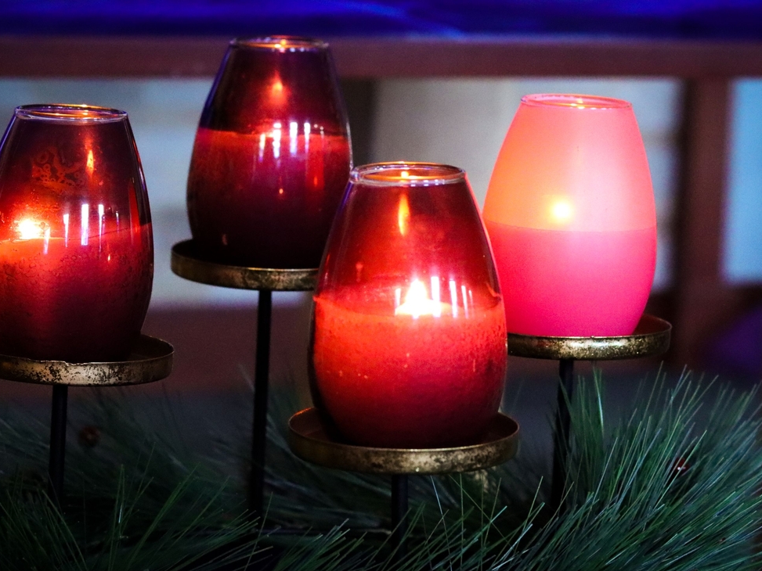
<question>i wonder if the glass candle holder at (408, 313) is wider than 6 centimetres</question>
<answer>Yes</answer>
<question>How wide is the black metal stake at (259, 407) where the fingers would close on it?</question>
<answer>0.7 centimetres</answer>
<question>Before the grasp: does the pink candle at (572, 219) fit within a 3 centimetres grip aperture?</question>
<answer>No</answer>
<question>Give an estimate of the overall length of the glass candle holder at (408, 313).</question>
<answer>12.3 centimetres</answer>
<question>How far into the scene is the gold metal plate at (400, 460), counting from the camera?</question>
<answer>84.3 centimetres</answer>
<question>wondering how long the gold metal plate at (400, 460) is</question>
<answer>10.1 centimetres</answer>
